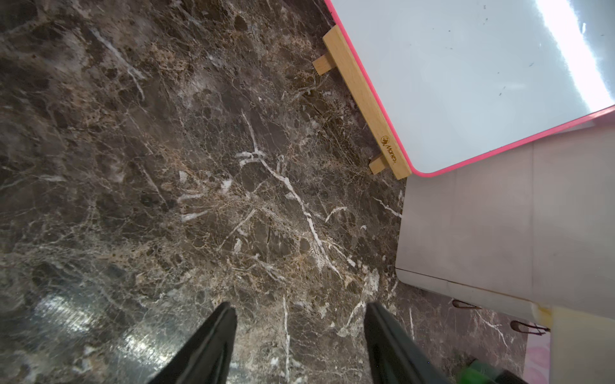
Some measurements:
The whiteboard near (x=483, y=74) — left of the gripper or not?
no

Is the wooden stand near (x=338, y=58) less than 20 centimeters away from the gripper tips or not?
no

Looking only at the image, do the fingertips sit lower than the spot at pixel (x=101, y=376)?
no

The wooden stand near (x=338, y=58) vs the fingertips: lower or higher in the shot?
higher

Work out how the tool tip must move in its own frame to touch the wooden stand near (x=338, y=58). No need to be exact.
right 4 centimeters, up 10 centimeters, forward 22 centimeters

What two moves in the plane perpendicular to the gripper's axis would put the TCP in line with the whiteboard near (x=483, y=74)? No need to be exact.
right 19 centimeters, up 9 centimeters

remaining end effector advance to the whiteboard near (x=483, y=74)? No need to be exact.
19 centimeters

